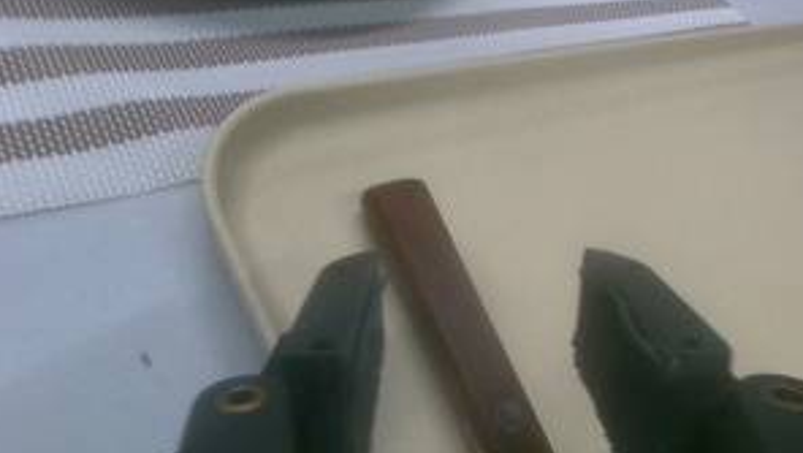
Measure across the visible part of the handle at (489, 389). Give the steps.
Actual size ≈ 1.5 cm
Edges: (453, 406), (517, 376)
Size in pixels = √((517 - 453)² + (406 - 376)²) = 71 px
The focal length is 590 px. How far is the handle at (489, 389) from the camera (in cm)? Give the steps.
Distance = focal length · actual size / size in pixels = 590 · 1.5 / 71 = 12.5 cm
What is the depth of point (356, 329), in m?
0.08
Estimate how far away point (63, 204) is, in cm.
12.6
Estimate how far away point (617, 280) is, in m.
0.09
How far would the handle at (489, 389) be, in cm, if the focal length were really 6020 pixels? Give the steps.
Distance = focal length · actual size / size in pixels = 6020 · 1.5 / 71 = 127.2 cm
